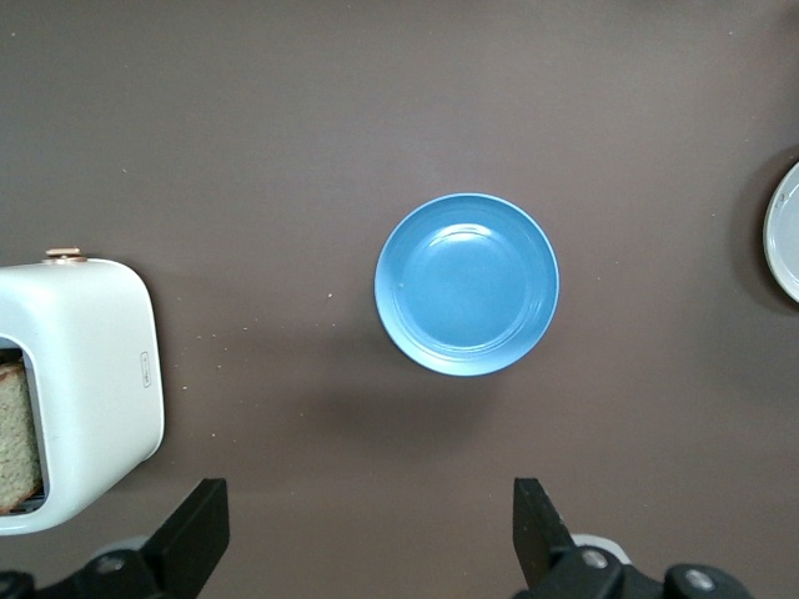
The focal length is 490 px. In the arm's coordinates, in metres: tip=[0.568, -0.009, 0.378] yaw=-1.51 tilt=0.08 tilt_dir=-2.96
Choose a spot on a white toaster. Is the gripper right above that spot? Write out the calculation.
White toaster: at (76, 312)
Where the gripper would land: (390, 306)
Gap right in the image ~ -0.263 m
Gap up in the image ~ 0.021 m
Image right, in the arm's axes = (cos(yaw), sin(yaw)) = (cos(-1.51), sin(-1.51)) = (0.061, -0.998)
Image up, in the arm's axes = (-sin(yaw), cos(yaw)) = (0.998, 0.061)
Move = gap right * image right + gap up * image up = -0.263 * (0.061, -0.998) + 0.021 * (0.998, 0.061) = (0.005, 0.264) m
New position = tip + move = (0.568, -0.009) + (0.005, 0.264) = (0.573, 0.255) m
Length of the move = sqrt(0.005**2 + 0.264**2) = 0.264 m
Lined up (within 0.02 m)? 0.264 >= 0.02, so no
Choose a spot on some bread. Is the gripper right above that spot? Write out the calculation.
Bread: at (20, 471)
Where the gripper would land: (390, 306)
Gap right in the image ~ -0.297 m
Gap up in the image ~ -0.099 m
Image right, in the arm's axes = (cos(yaw), sin(yaw)) = (cos(-1.51), sin(-1.51)) = (0.061, -0.998)
Image up, in the arm's axes = (-sin(yaw), cos(yaw)) = (0.998, 0.061)
Move = gap right * image right + gap up * image up = -0.297 * (0.061, -0.998) + (-0.099) * (0.998, 0.061) = (-0.117, 0.290) m
New position = tip + move = (0.568, -0.009) + (-0.117, 0.290) = (0.451, 0.281) m
Length of the move = sqrt((-0.117)**2 + 0.290**2) = 0.313 m
Lined up (within 0.02 m)? 0.313 >= 0.02, so no
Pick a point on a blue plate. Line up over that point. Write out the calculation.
Blue plate: at (467, 281)
Where the gripper would land: (390, 306)
Gap right in the image ~ 0.086 m
Gap up in the image ~ 0.024 m
Image right, in the arm's axes = (cos(yaw), sin(yaw)) = (cos(-1.51), sin(-1.51)) = (0.061, -0.998)
Image up, in the arm's axes = (-sin(yaw), cos(yaw)) = (0.998, 0.061)
Move = gap right * image right + gap up * image up = 0.086 * (0.061, -0.998) + 0.024 * (0.998, 0.061) = (0.029, -0.084) m
New position = tip + move = (0.568, -0.009) + (0.029, -0.084) = (0.597, -0.093) m
Length of the move = sqrt(0.029**2 + (-0.084)**2) = 0.089 m
Lined up before moving (within 0.02 m)? 0.089 >= 0.02, so no
